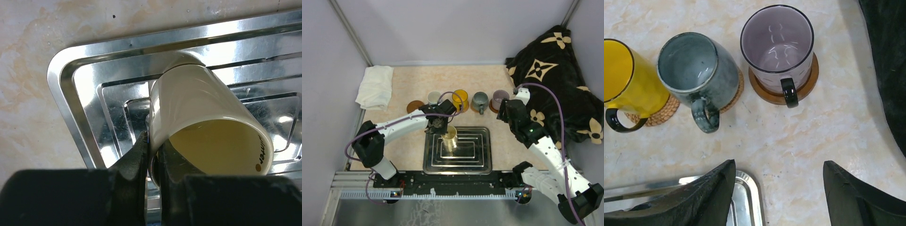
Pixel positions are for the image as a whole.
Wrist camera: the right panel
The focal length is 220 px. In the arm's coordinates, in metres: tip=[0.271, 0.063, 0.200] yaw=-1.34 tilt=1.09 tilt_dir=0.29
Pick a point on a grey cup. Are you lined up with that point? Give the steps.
Grey cup: at (696, 67)
Going straight down, the gripper lands at: (795, 174)
Offset right in the picture ≈ -0.149 m
Offset up in the picture ≈ 0.160 m
Picture right, in the arm's axes = (cos(yaw), sin(yaw)) = (cos(-1.34), sin(-1.34)) = (0.229, -0.973)
Picture up, in the arm's axes = (-sin(yaw), cos(yaw)) = (0.973, 0.229)
Move = offset right * picture right + offset up * picture up = -0.149 * (0.229, -0.973) + 0.160 * (0.973, 0.229) = (0.122, 0.182) m
Target = tip + move = (0.271, 0.063) + (0.122, 0.182) = (0.393, 0.245) m
Distance to move = sqrt(0.122^2 + 0.182^2) = 0.219 m
Lined up (within 0.02 m)? 0.219 >= 0.02, so no
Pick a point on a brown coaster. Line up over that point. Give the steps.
Brown coaster: at (810, 81)
Going straight down, the gripper lands at: (795, 174)
Offset right in the picture ≈ 0.025 m
Offset up in the picture ≈ 0.137 m
Picture right, in the arm's axes = (cos(yaw), sin(yaw)) = (cos(-1.34), sin(-1.34)) = (0.229, -0.973)
Picture up, in the arm's axes = (-sin(yaw), cos(yaw)) = (0.973, 0.229)
Move = offset right * picture right + offset up * picture up = 0.025 * (0.229, -0.973) + 0.137 * (0.973, 0.229) = (0.139, 0.007) m
Target = tip + move = (0.271, 0.063) + (0.139, 0.007) = (0.410, 0.070) m
Distance to move = sqrt(0.139^2 + 0.007^2) = 0.139 m
Lined up before moving (within 0.02 m)? 0.139 >= 0.02, so no
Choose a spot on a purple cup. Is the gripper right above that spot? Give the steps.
Purple cup: at (776, 47)
Going straight down, the gripper lands at: (795, 174)
Offset right in the picture ≈ -0.025 m
Offset up in the picture ≈ 0.186 m
Picture right, in the arm's axes = (cos(yaw), sin(yaw)) = (cos(-1.34), sin(-1.34)) = (0.229, -0.973)
Picture up, in the arm's axes = (-sin(yaw), cos(yaw)) = (0.973, 0.229)
Move = offset right * picture right + offset up * picture up = -0.025 * (0.229, -0.973) + 0.186 * (0.973, 0.229) = (0.175, 0.067) m
Target = tip + move = (0.271, 0.063) + (0.175, 0.067) = (0.446, 0.130) m
Distance to move = sqrt(0.175^2 + 0.067^2) = 0.187 m
Lined up (within 0.02 m)? 0.187 >= 0.02, so no
